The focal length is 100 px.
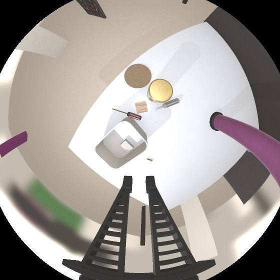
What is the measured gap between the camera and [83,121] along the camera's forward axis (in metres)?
0.383

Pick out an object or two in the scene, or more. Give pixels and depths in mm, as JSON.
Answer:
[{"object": "block", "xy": [126, 146], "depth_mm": 395}, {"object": "screwdriver", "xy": [131, 115], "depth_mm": 349}, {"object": "cube", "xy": [141, 107], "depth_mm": 318}, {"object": "can", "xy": [159, 91], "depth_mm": 221}, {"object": "bin", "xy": [116, 138], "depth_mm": 404}, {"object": "coaster", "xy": [137, 76], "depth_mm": 305}]

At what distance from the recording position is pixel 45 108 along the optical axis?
3.617ft

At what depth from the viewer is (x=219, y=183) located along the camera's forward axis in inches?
63.50

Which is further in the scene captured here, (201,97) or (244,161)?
(244,161)

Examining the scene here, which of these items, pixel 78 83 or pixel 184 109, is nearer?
pixel 184 109

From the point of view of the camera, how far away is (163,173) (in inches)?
18.59

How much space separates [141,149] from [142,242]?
6.477ft

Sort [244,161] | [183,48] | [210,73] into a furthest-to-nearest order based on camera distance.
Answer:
[244,161] → [210,73] → [183,48]

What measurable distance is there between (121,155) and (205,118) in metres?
0.421

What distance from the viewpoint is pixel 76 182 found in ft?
5.647

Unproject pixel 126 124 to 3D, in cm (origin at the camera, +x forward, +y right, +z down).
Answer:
(38.0, -5.5, -6.1)

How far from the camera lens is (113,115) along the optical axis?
370 mm

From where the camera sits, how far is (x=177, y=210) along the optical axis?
6.600 ft

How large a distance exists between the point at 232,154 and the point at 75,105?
1780 mm

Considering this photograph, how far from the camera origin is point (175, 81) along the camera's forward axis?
0.307 meters

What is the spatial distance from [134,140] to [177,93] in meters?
0.261

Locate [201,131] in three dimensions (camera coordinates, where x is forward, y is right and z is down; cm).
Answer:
(37.8, 28.2, -3.8)
